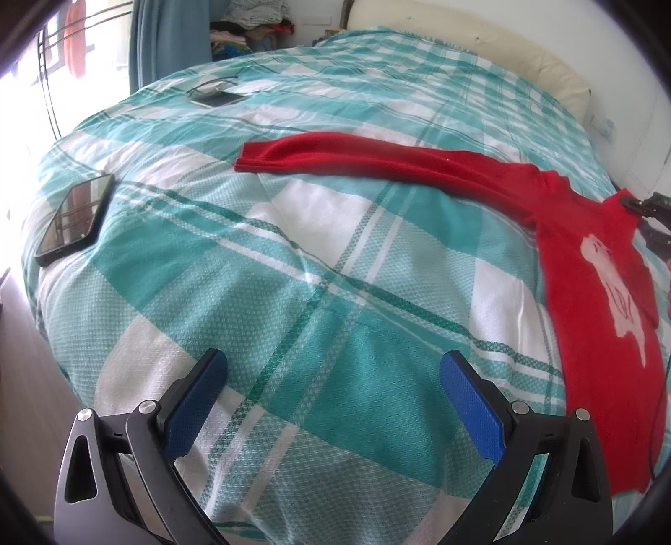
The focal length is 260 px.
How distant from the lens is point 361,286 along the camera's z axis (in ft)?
0.51

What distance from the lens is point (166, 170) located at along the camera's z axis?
0.21 metres

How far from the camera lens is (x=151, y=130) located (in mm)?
290

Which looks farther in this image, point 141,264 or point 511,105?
point 511,105

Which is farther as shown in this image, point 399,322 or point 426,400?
point 399,322

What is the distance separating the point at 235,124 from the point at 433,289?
0.32 m

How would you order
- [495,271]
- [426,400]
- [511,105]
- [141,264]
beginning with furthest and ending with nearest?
[511,105] → [495,271] → [141,264] → [426,400]

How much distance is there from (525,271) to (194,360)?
24.9 centimetres

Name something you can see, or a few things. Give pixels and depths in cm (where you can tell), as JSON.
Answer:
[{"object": "small red sweater", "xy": [586, 260]}, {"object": "phone", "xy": [75, 218]}, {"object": "teal plaid bed", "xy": [318, 268], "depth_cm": 14.9}]

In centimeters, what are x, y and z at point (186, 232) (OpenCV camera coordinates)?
(-10.2, -3.2, 15.8)

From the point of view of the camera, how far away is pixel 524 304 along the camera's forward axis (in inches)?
6.21

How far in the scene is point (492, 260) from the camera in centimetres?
18.0

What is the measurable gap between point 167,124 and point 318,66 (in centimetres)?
49.1

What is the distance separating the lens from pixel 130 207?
17.2 centimetres

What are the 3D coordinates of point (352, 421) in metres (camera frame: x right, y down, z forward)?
(0.009, 0.060, 0.097)

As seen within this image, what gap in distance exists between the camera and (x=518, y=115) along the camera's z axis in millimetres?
684

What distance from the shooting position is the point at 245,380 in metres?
0.10

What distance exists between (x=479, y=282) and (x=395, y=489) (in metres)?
0.14
